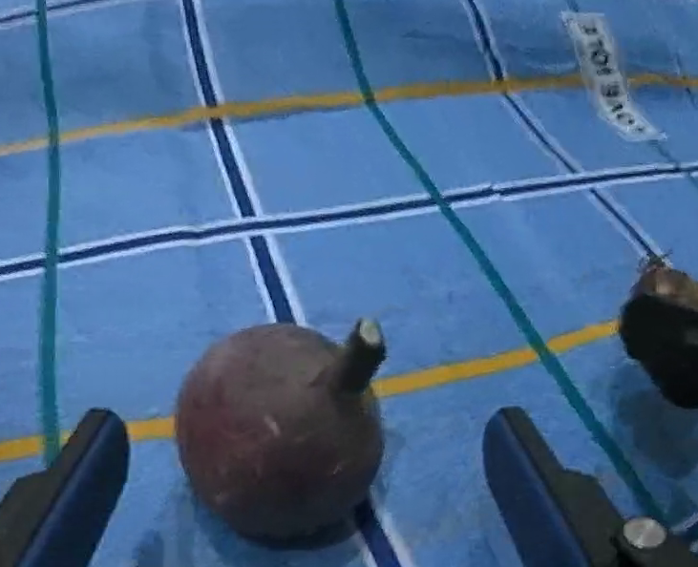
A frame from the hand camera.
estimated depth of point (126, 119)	254 millimetres
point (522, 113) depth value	291 millimetres
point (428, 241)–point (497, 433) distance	119 millimetres
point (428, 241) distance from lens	219 millimetres
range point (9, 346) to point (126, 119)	132 millimetres
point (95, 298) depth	186 millimetres
